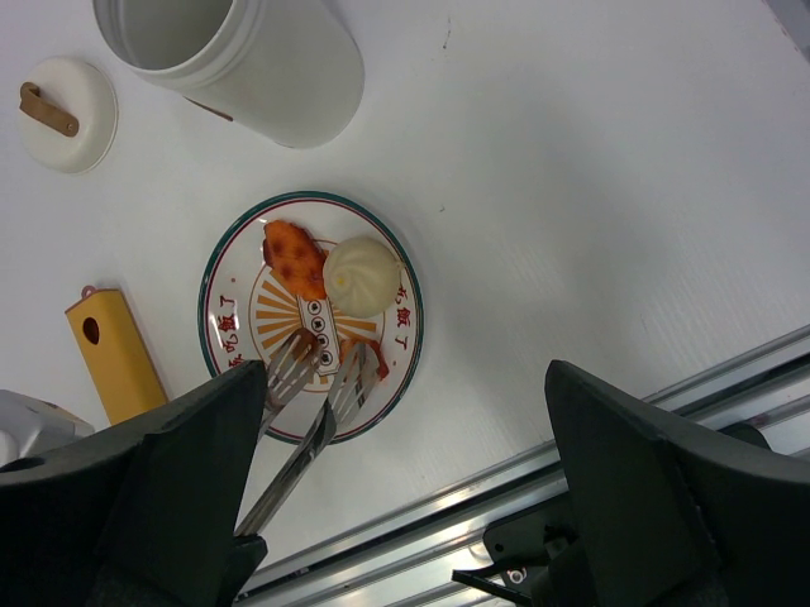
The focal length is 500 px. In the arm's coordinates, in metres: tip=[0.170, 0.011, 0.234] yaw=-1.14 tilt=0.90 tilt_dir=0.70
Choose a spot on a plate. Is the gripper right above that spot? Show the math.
Plate: at (248, 312)
Spot straight below the gripper: (508, 330)
Offset right in the image ~ -0.218 m
Offset up in the image ~ 0.014 m
Image right, in the arm's axes = (cos(yaw), sin(yaw)) = (cos(-1.14), sin(-1.14)) = (0.418, -0.909)
Image up, in the arm's axes = (-sin(yaw), cos(yaw)) = (0.909, 0.418)
Move = offset right * image right + offset up * image up = -0.218 * (0.418, -0.909) + 0.014 * (0.909, 0.418) = (-0.078, 0.204) m
Goal = tip + move = (0.170, 0.011) + (-0.078, 0.204) = (0.092, 0.215) m
Length of the move = sqrt((-0.078)**2 + 0.204**2) = 0.218 m
Lined up (within 0.02 m)? 0.218 >= 0.02, so no
